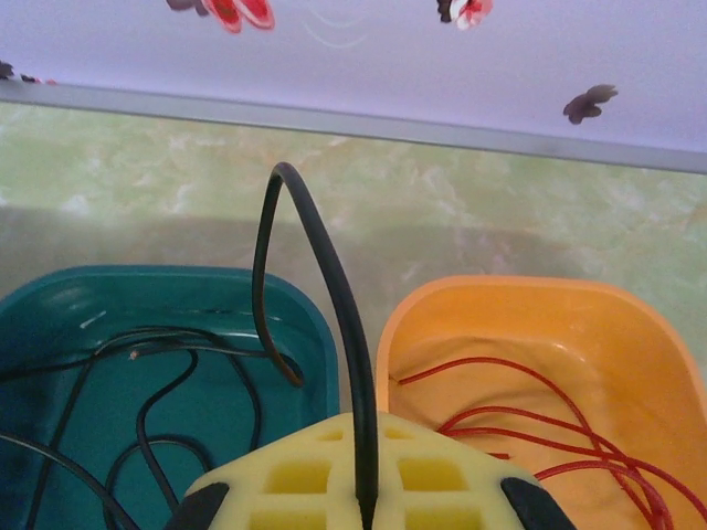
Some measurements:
which is deeper pixel <60, 180> or pixel <49, 433>
Answer in a sentence.
Pixel <60, 180> is deeper.
which is deeper pixel <246, 51> or pixel <88, 362>
Answer in a sentence.
Pixel <246, 51> is deeper.
which is deeper pixel <242, 92> or pixel <411, 38>
Answer in a sentence.
Pixel <242, 92> is deeper.
Checking: how far is pixel <232, 88> from my camera right now? Answer in a sentence.
It's 0.354 meters away.
